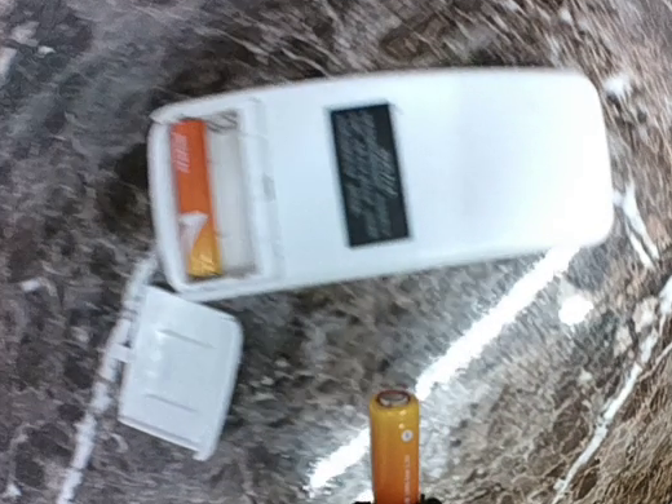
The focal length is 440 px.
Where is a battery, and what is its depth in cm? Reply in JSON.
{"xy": [394, 462], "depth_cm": 8.4}
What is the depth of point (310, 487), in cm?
14.0
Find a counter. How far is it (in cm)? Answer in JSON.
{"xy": [630, 359], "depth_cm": 14.9}
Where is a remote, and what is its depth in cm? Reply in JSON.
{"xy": [474, 166], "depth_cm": 11.3}
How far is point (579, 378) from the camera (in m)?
0.15
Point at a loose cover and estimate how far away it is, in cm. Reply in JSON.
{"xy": [178, 372], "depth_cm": 12.7}
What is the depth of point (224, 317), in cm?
12.5
